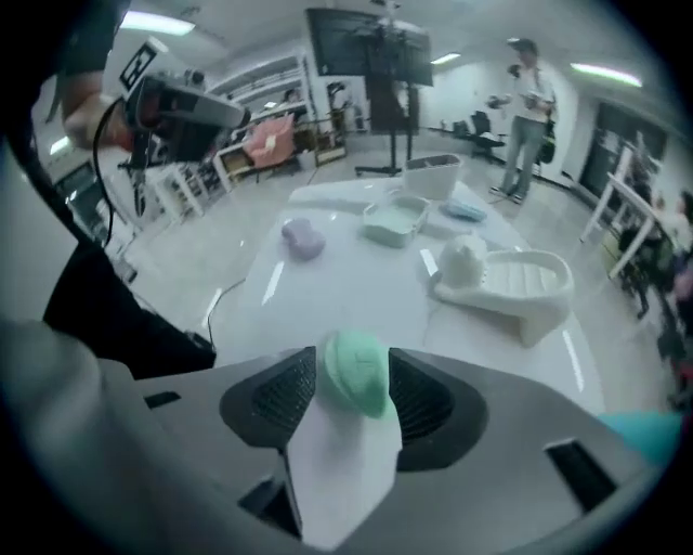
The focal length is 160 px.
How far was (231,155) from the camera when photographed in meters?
2.375

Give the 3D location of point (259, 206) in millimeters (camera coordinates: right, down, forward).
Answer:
(-940, -676, 1506)

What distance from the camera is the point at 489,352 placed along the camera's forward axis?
0.127m

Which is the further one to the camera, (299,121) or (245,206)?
(299,121)

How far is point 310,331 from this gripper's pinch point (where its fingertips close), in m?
0.071

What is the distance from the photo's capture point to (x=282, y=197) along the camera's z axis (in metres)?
1.559

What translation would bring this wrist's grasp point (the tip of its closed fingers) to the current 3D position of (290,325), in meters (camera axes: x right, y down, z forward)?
(-0.059, 0.007, 0.065)

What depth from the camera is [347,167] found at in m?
2.049

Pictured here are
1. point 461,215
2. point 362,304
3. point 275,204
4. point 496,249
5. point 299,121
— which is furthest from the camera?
point 299,121

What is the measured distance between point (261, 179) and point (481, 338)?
3.113m

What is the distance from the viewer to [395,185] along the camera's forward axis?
38.8 centimetres

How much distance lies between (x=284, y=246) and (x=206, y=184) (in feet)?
13.986

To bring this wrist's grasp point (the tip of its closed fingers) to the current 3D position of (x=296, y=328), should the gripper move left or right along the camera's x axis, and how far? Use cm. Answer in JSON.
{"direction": "left", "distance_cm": 5.2}

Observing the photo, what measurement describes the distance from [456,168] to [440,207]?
0.090 metres

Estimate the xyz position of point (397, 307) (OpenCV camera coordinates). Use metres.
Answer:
(0.053, 0.040, 0.176)

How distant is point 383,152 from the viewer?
8.715ft

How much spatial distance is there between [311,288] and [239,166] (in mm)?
3784

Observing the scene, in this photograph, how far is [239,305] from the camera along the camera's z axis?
194 mm

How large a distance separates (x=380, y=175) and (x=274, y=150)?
146.2 centimetres

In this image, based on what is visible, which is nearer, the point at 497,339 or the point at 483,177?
the point at 497,339

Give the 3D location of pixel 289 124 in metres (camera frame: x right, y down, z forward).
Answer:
(-0.886, -2.162, 1.834)

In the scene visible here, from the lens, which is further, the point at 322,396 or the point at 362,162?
the point at 362,162

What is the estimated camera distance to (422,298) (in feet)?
0.589

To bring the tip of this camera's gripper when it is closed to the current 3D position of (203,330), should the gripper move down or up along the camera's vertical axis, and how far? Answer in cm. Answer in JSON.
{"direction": "down", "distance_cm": 24.4}

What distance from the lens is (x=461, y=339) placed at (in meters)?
0.142

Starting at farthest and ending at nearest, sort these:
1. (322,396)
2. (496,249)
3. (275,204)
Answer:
(275,204), (496,249), (322,396)

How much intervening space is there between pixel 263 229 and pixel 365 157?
220.6 centimetres
